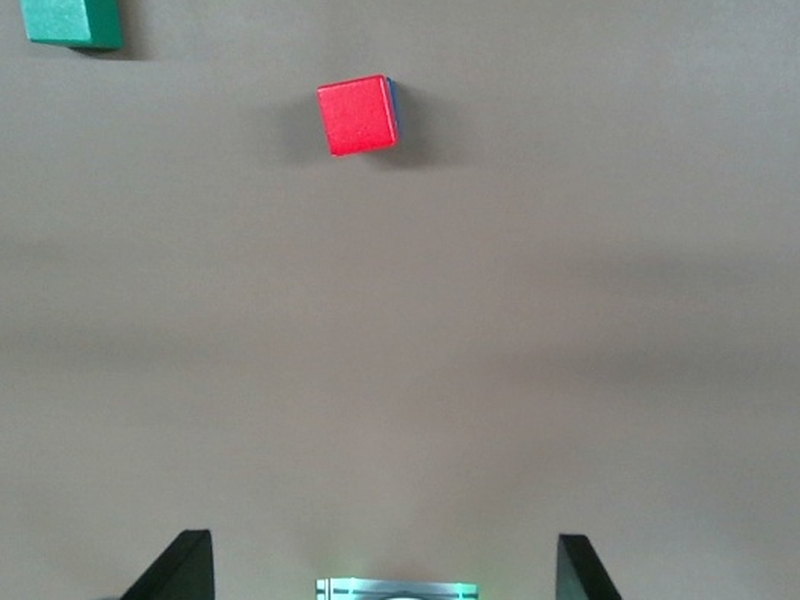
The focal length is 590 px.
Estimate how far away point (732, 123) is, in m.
0.515
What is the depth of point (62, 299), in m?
0.570
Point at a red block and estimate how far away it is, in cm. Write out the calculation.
Location: (356, 106)
Edges: (353, 79), (366, 151)
Size in pixels = √((366 - 353)² + (151 - 79)²) = 73 px
Physical size ≈ 5.0 cm
Depth = focal length · physical size / size in pixels = 590 · 5.0 / 73 = 40.4 cm
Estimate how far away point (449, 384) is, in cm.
60.6
